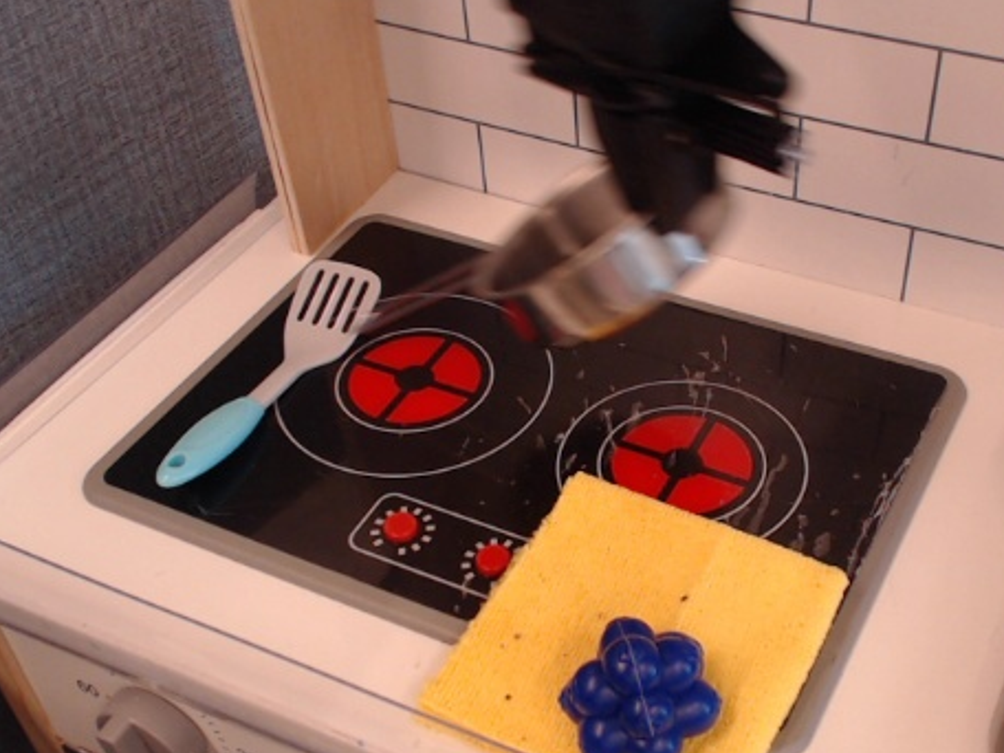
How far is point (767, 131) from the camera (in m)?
0.375
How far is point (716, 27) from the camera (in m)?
0.381
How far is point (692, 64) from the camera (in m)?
0.373
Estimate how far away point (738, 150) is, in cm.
38.7
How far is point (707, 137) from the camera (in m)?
0.392
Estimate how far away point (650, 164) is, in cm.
40.5
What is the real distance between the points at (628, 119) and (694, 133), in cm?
2.6
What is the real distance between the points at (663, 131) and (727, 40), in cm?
3.1
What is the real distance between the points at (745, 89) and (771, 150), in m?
0.020
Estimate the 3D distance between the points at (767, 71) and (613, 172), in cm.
7.5
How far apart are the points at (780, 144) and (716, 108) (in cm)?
2.6
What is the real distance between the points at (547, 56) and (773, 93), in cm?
9.1
